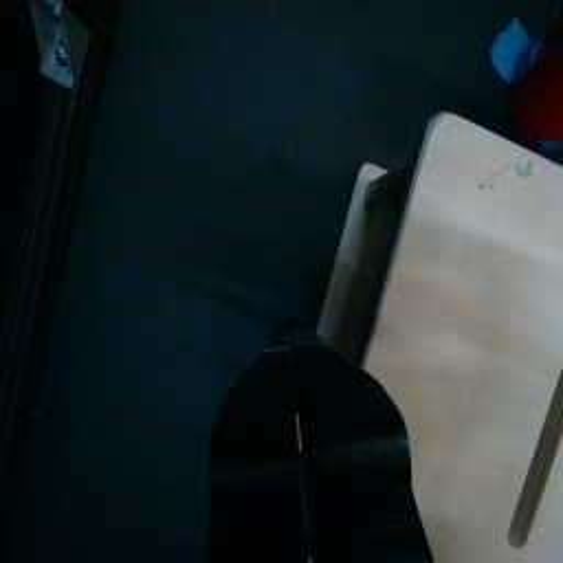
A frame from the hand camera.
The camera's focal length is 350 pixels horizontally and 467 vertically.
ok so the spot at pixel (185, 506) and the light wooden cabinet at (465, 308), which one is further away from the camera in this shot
the spot at pixel (185, 506)
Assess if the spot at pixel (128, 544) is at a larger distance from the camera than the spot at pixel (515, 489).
yes
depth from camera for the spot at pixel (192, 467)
0.250 metres
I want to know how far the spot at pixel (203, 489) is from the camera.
0.252 metres
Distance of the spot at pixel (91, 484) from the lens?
0.250 metres
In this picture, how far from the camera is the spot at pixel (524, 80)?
0.220 metres
